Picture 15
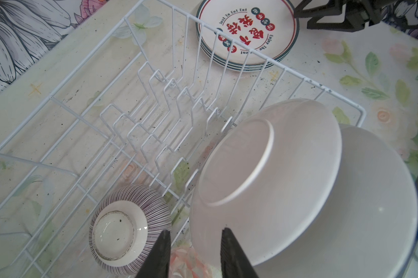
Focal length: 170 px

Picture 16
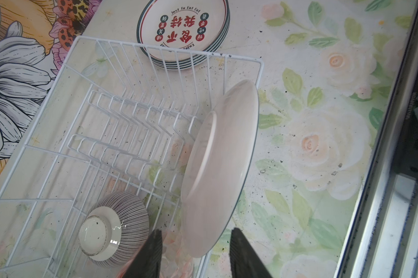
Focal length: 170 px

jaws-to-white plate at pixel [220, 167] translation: Right by 2.0 cm / up by 0.9 cm / forward by 5.3 cm
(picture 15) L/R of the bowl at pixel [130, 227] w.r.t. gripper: Left
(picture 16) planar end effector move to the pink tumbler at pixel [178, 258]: Left by 2.9 cm / down by 20.4 cm
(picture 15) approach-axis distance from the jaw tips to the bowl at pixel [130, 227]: 7.9 cm
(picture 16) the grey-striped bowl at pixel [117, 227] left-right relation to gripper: Left
